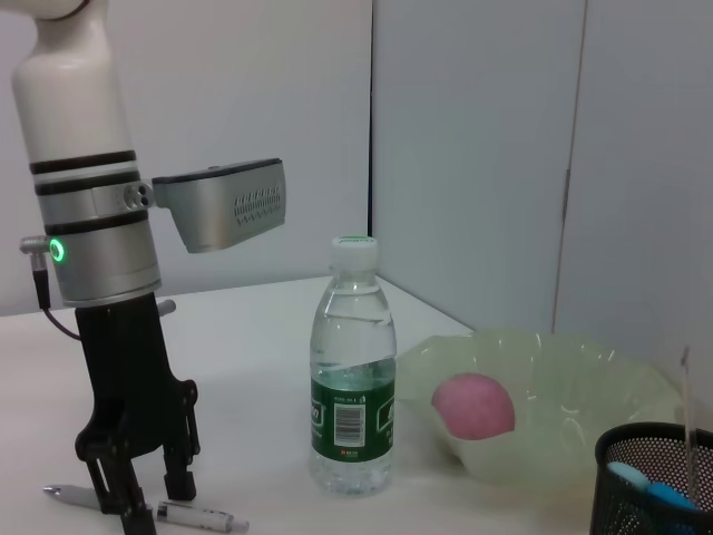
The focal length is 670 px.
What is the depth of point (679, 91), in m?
0.504
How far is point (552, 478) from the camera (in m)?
0.461
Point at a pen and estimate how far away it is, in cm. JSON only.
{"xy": [172, 513], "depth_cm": 44.5}
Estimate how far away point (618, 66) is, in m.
0.551
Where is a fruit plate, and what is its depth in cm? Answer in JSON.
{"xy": [573, 389], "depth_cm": 59.3}
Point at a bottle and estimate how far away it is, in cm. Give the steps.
Location: (352, 346)
Opposite edges: (351, 495), (354, 236)
Size in pixels = √((354 - 351)² + (495 - 236)²) = 259 px
Physical size ≈ 18.3 cm
Distance = focal length · physical size / size in pixels = 670 · 18.3 / 259 = 47.3 cm
